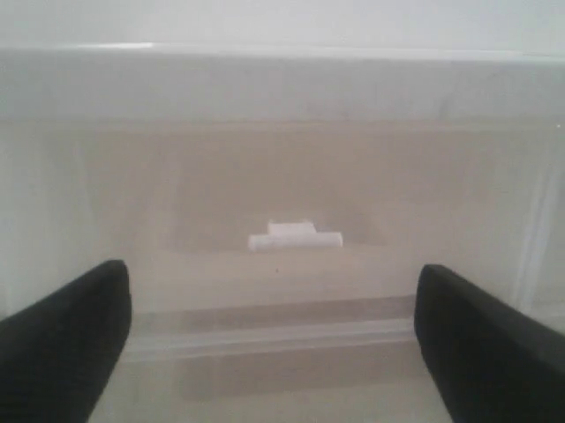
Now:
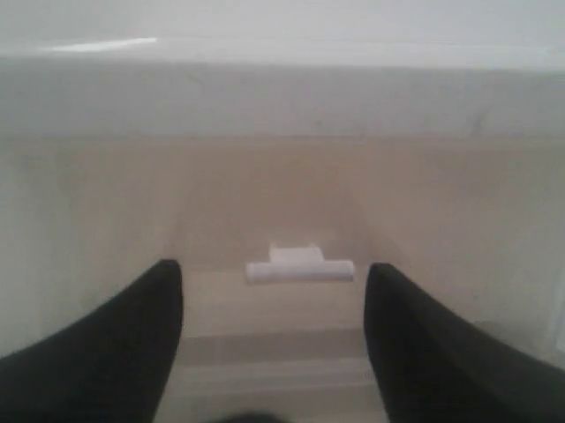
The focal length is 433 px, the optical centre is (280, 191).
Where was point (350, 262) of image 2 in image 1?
[340, 234]
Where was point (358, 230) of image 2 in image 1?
[346, 205]
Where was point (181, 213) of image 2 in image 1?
[188, 192]
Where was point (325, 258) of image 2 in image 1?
[317, 231]
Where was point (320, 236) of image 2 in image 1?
[313, 211]
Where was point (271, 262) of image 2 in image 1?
[270, 234]
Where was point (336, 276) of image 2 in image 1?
[327, 248]
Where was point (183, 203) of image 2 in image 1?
[189, 183]
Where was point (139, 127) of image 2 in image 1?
[155, 111]
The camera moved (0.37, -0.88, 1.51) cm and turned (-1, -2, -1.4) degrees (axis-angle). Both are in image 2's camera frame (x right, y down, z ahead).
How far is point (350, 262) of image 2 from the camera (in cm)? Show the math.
Match in image 1: (340, 234)
Lens distortion: small
Corrected for the turn = (340, 234) rotated by (1, 2, 1.4) degrees = (354, 228)
Parallax in y = 228 - 262 = -34 px
Pixels from centre = 228 - 191 = 37 px
Depth = (focal length * move down - pixels from centre * move ahead) / parallax = (433 * (-0.88) - 37 * 1.51) / (-34) = (-381.04 - 55.87) / (-34) = -436.91 / (-34) = 12.9 cm
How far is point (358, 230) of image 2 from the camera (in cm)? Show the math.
Match in image 1: (346, 205)
Lens distortion: small
Corrected for the turn = (346, 205) rotated by (1, 2, 1.4) degrees = (361, 199)
Parallax in y = 199 - 230 = -31 px
Pixels from centre = 199 - 191 = 8 px
Depth = (focal length * move down - pixels from centre * move ahead) / parallax = (433 * (-0.88) - 8 * 1.51) / (-31) = (-381.04 - 12.08) / (-31) = -393.12 / (-31) = 12.7 cm
